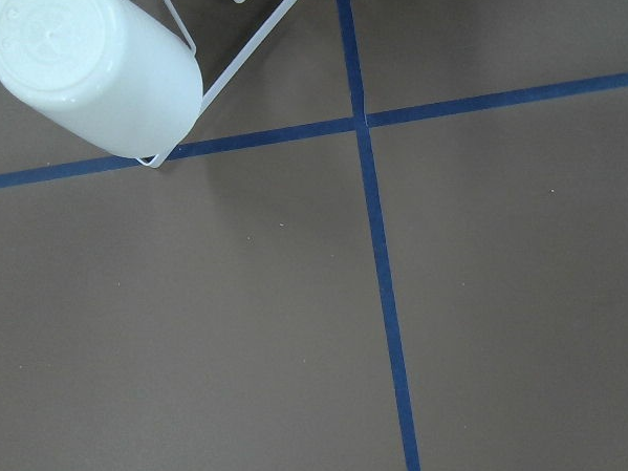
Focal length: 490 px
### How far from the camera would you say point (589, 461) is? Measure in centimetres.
34.2 cm from the camera.

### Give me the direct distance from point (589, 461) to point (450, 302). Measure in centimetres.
About 15.1 cm, straight-line.

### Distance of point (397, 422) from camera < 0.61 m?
yes

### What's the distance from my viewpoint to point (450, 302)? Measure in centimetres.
Its depth is about 34.6 cm.

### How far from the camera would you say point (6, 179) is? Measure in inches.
14.3 in or so.

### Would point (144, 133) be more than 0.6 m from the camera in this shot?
no

